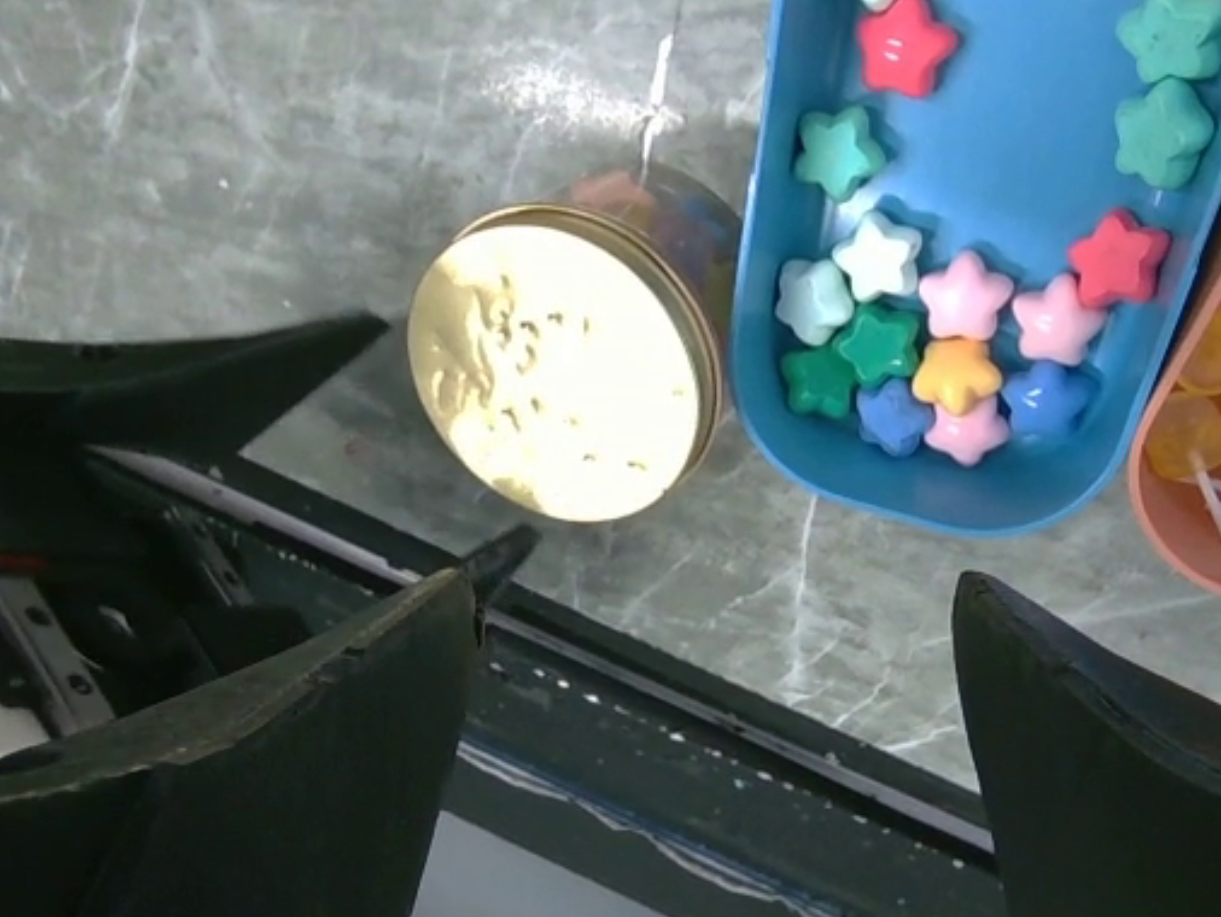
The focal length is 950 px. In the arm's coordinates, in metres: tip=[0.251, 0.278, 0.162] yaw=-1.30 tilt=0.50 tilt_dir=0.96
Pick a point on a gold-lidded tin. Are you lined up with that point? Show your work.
Gold-lidded tin: pixel (573, 314)
Where the gripper would land: (887, 330)
Error right in the picture ≈ -0.067 m
Error up in the picture ≈ 0.013 m
Picture right, in the arm's axes = (cos(yaw), sin(yaw)) = (cos(-1.30), sin(-1.30)) = (0.267, -0.964)
Picture up, in the arm's axes = (-sin(yaw), cos(yaw)) = (0.964, 0.267)
Move = error right * picture right + error up * picture up = -0.067 * (0.267, -0.964) + 0.013 * (0.964, 0.267) = (-0.005, 0.068) m
Goal = tip + move = (0.251, 0.278) + (-0.005, 0.068) = (0.246, 0.346) m
Length of the move = sqrt((-0.005)^2 + 0.068^2) = 0.068 m
Lined up (within 0.02 m)? 0.068 >= 0.02, so no
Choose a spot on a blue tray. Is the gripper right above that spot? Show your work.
Blue tray: pixel (1002, 170)
Where the gripper would land: (887, 330)
Error right in the picture ≈ 0.025 m
Error up in the picture ≈ 0.041 m
Picture right, in the arm's axes = (cos(yaw), sin(yaw)) = (cos(-1.30), sin(-1.30)) = (0.267, -0.964)
Picture up, in the arm's axes = (-sin(yaw), cos(yaw)) = (0.964, 0.267)
Move = error right * picture right + error up * picture up = 0.025 * (0.267, -0.964) + 0.041 * (0.964, 0.267) = (0.046, -0.013) m
Goal = tip + move = (0.251, 0.278) + (0.046, -0.013) = (0.297, 0.265) m
Length of the move = sqrt(0.046^2 + (-0.013)^2) = 0.048 m
Lined up (within 0.02 m)? 0.048 >= 0.02, so no
